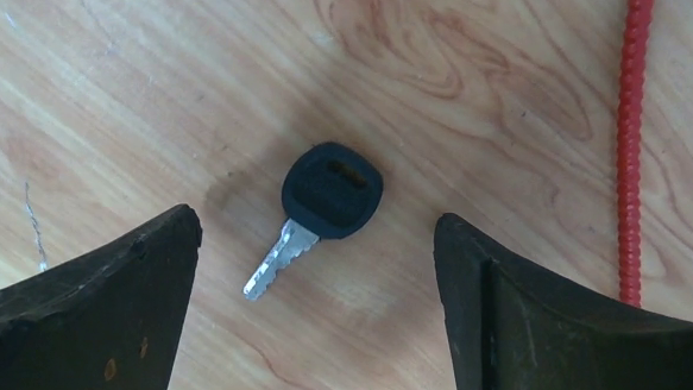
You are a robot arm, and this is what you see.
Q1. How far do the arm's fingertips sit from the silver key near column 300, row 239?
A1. 1.2 cm.

